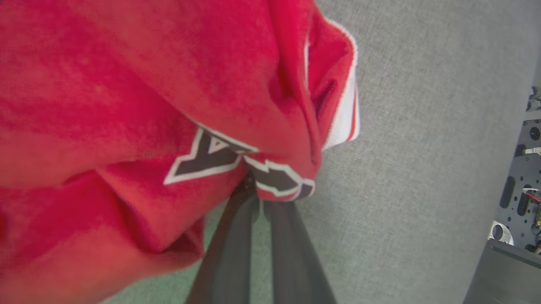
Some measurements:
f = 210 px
> Measure the straight-line distance from pixel (401, 41) to pixel (397, 14). (Unit: centimeters)
Estimated: 1.4 cm.
> Measure the straight-line distance from pixel (415, 239) to pixel (356, 255). (Unit: centimeters)
Estimated: 3.7 cm.
> Measure the straight-line distance from pixel (367, 142) to pixel (384, 60). (Unit: centimeters)
Estimated: 4.1 cm.
> From this vantage point, how far off is pixel (415, 239), in centimeters?
Roughly 11.0 cm.
